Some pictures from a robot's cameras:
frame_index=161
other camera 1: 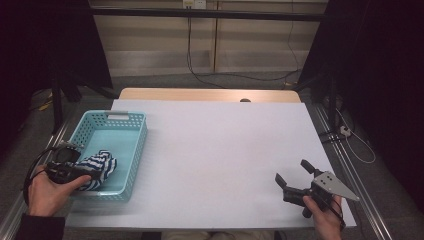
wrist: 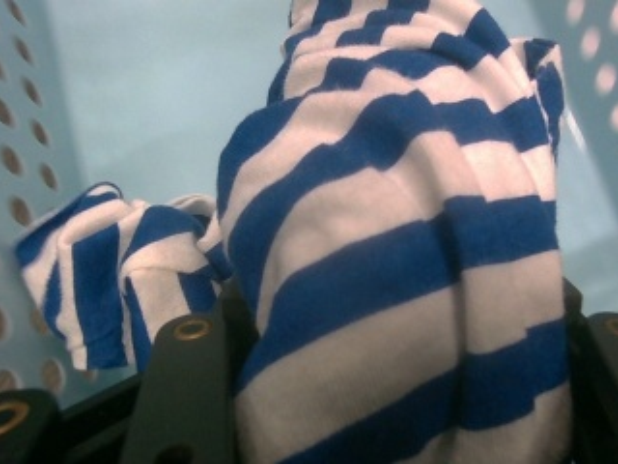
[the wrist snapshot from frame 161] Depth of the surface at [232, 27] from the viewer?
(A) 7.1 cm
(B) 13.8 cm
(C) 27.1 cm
C
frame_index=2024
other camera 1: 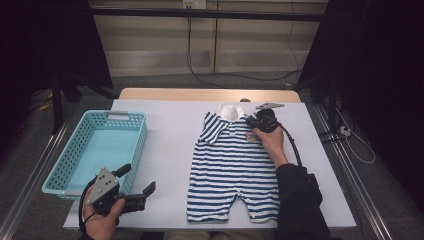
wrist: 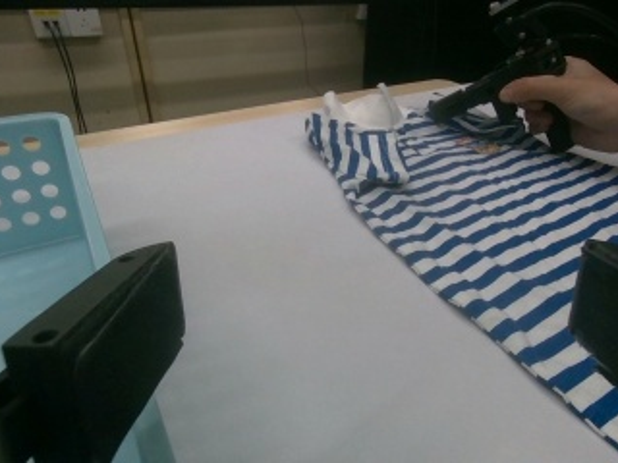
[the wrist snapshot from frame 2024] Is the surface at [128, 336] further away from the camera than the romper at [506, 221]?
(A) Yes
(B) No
B
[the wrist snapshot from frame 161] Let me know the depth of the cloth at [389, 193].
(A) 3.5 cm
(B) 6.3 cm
B
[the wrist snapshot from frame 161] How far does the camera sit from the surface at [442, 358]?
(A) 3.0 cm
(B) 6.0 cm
B
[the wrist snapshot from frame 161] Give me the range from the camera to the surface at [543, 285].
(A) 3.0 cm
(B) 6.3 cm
B
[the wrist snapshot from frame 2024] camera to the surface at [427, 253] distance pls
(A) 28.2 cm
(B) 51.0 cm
A
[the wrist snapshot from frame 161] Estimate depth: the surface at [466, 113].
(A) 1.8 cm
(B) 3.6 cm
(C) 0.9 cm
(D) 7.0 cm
D
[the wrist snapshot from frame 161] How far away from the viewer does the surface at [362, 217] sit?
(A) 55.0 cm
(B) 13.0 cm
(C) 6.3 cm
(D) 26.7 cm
C
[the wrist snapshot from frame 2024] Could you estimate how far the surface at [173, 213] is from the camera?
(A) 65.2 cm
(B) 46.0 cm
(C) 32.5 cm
C
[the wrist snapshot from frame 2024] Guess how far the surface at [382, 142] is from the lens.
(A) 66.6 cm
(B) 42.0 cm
B
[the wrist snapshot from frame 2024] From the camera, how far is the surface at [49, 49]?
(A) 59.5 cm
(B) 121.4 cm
B
